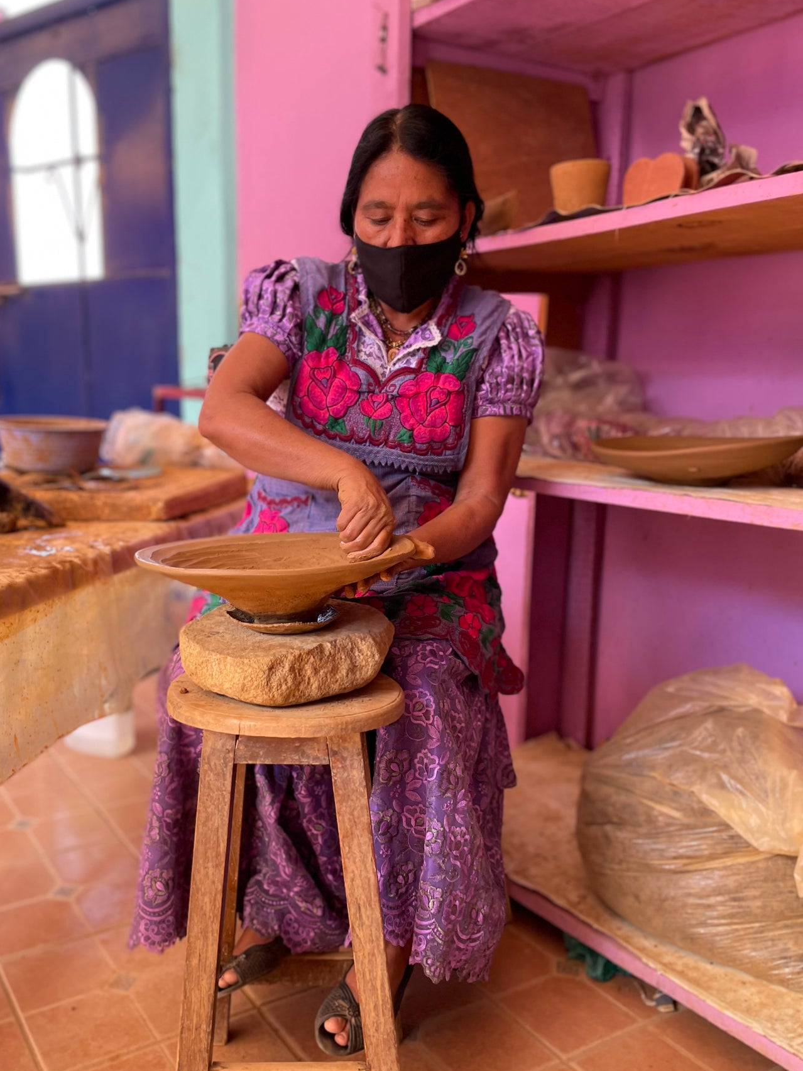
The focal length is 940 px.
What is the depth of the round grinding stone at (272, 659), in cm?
139.6
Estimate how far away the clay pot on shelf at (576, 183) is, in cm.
207.4
